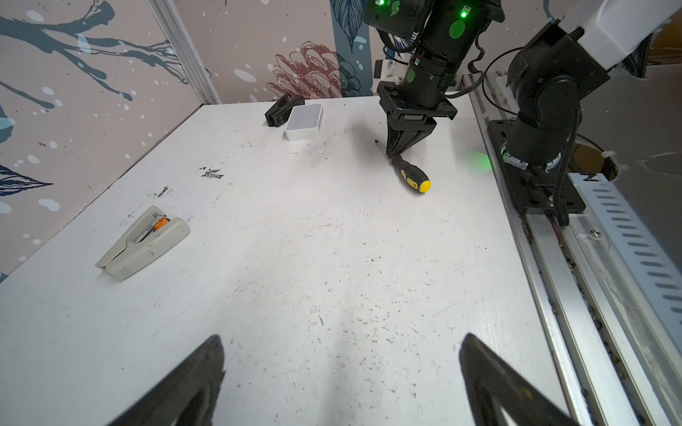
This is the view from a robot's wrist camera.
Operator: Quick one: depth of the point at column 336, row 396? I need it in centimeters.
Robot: 20.6 centimeters
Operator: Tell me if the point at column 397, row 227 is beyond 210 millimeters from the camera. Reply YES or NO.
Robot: YES
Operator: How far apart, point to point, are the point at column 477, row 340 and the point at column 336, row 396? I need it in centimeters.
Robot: 16.9 centimeters
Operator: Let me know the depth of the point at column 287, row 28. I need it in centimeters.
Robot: 58.1 centimeters
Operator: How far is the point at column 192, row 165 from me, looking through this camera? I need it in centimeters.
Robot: 49.2 centimeters
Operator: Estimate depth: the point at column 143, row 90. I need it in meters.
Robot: 0.586 meters
